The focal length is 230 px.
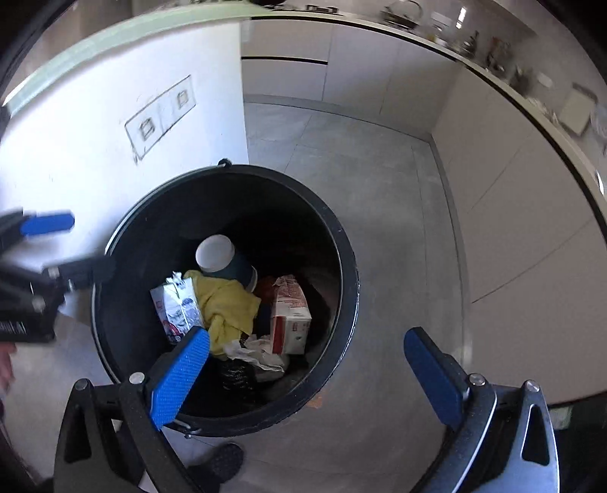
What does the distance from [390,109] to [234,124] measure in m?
1.320

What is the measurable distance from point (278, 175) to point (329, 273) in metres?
0.106

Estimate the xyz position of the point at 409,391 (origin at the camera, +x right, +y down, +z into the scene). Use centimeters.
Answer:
(38.8, 48.5, 71.1)

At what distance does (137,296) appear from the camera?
0.211m

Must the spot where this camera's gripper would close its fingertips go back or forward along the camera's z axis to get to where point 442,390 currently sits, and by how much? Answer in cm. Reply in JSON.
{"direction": "back", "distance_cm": 6.3}

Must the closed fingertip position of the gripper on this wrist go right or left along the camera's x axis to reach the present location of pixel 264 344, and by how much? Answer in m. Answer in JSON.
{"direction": "left", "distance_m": 0.046}

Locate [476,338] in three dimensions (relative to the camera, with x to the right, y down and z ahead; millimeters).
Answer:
(673, 302, 699)

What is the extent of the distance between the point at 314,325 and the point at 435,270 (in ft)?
3.041

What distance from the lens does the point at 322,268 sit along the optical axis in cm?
22.1

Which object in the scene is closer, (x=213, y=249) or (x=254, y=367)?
(x=254, y=367)

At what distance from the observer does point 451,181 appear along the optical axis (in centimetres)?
109.6

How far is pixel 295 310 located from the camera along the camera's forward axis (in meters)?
0.237

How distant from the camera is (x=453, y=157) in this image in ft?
3.501

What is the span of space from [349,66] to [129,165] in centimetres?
152.4

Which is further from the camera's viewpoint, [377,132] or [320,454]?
[377,132]

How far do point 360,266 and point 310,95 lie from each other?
1.326 m

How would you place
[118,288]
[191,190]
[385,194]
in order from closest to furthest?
[118,288]
[191,190]
[385,194]

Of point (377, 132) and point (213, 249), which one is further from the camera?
point (377, 132)

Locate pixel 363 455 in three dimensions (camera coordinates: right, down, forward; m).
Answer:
(0.207, 0.686, 0.595)

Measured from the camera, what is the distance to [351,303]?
164 mm

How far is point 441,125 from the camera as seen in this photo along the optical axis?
1.211 m

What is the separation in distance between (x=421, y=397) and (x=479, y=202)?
0.873 metres

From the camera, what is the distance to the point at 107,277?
0.100 meters

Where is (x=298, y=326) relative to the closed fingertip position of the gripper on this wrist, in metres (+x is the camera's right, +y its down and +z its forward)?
(-0.008, 0.031, 0.108)

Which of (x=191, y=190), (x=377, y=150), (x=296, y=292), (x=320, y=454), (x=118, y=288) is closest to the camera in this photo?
(x=118, y=288)

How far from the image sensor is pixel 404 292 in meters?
0.892

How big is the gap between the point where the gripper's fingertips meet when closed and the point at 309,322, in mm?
111
